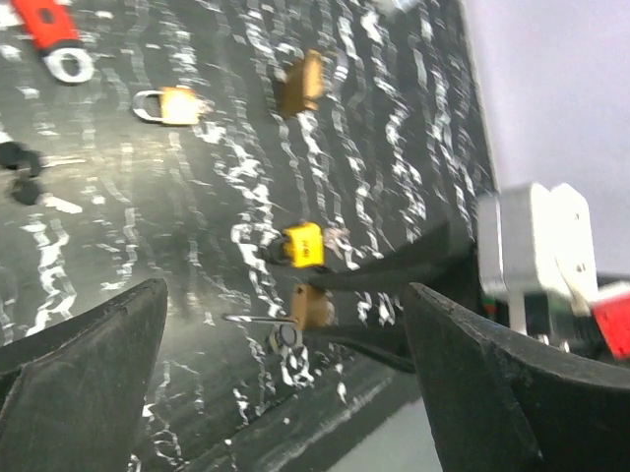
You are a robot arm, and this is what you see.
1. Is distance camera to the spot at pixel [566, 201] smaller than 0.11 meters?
no
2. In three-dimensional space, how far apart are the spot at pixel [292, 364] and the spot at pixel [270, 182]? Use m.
~0.221 meters
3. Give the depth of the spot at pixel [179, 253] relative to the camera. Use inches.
~16.8 inches
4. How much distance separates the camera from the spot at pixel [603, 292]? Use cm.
~15.8 centimeters
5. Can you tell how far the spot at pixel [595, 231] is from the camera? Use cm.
~75.8 centimeters
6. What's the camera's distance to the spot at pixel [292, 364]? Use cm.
~51.4 centimeters
